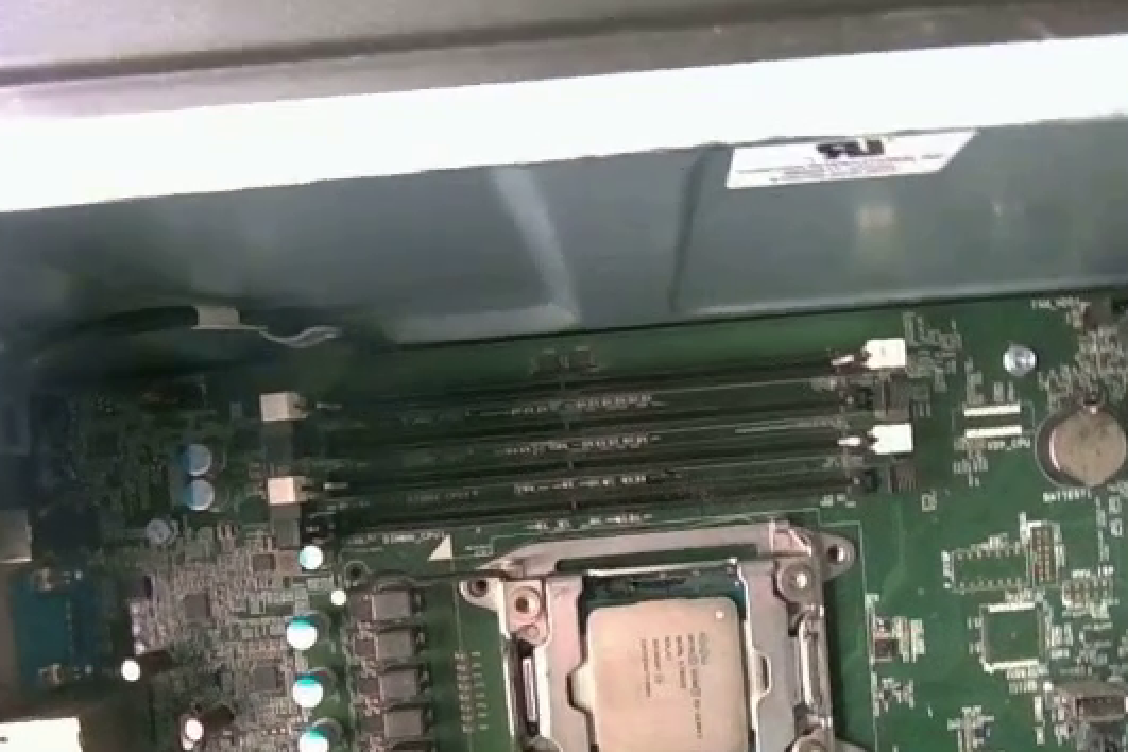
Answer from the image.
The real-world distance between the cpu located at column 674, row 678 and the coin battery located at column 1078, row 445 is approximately 0.121 m.
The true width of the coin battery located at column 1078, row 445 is 0.023 m.
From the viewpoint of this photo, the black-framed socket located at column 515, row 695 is 0.217 m away.
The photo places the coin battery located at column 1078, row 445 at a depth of 0.217 m.
